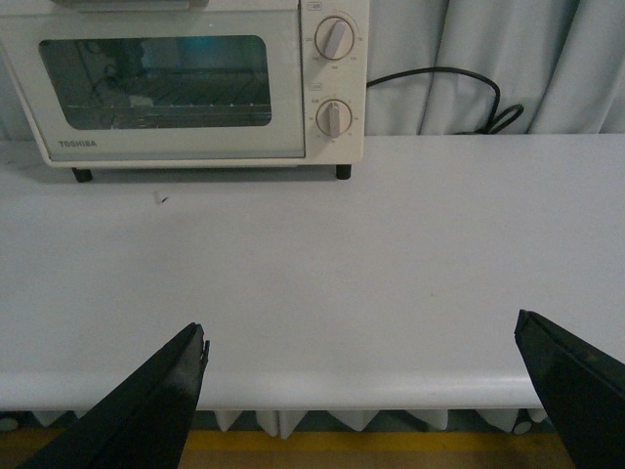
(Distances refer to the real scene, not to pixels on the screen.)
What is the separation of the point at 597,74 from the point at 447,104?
211mm

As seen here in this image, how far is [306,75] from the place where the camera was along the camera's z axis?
16.51 inches

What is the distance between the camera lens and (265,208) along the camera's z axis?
1.495 ft

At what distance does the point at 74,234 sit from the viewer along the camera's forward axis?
42.0 centimetres

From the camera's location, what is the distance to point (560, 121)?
1.968 ft

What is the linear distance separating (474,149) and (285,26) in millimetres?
376

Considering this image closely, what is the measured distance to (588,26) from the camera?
52.1cm

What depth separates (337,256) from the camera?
0.377 meters

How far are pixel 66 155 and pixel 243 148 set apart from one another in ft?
0.720

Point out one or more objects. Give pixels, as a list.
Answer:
- black cord (461, 71)
- pale bar (127, 5)
- dark glass (155, 83)

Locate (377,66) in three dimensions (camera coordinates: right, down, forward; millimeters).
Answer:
(92, -248, 558)

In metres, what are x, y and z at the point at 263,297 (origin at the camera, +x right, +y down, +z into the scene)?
(-0.042, 0.049, 0.329)

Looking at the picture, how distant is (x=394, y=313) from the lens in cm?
30.9

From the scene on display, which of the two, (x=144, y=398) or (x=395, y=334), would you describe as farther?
(x=395, y=334)

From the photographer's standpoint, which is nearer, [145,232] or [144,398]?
[144,398]

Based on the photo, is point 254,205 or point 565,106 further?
point 565,106

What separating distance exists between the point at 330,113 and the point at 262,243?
6.66 inches

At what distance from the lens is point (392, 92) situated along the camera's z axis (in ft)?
1.916
